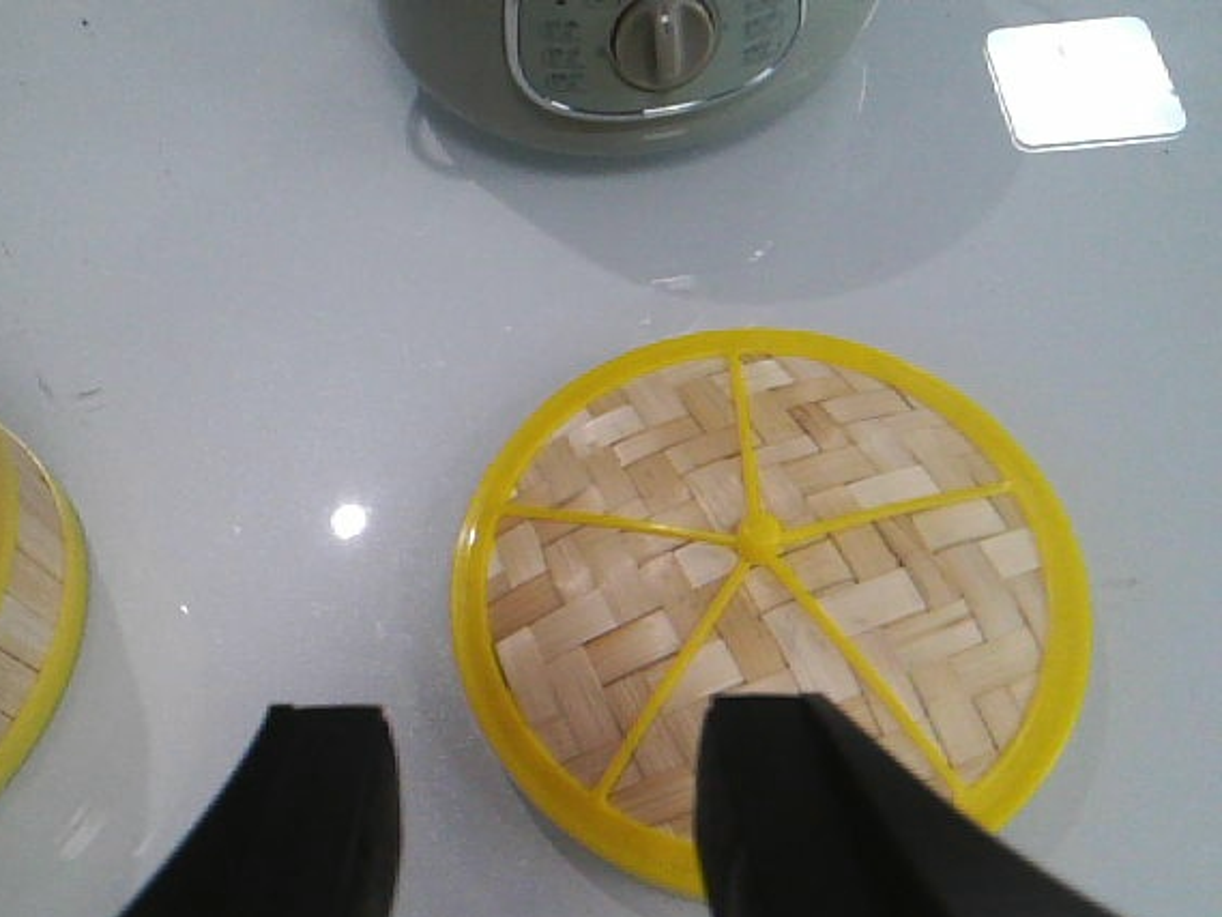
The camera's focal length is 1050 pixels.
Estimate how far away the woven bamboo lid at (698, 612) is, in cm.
37.0
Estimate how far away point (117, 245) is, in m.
0.523
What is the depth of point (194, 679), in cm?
40.6
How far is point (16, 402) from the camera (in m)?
0.481
